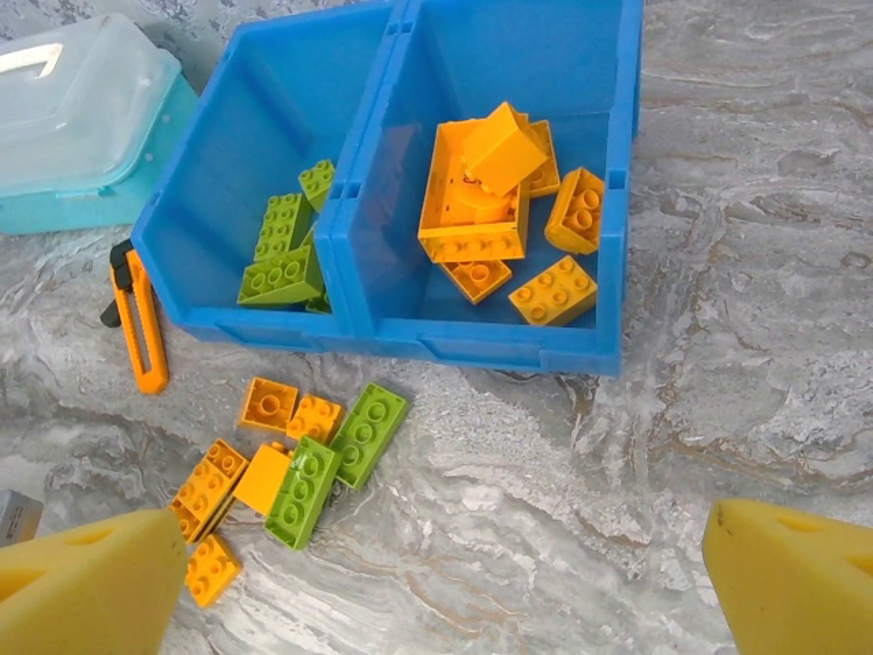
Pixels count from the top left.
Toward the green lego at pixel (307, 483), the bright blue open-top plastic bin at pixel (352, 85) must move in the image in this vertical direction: down.
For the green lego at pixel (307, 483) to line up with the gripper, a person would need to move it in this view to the right.
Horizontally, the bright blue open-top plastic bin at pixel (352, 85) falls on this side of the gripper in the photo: left
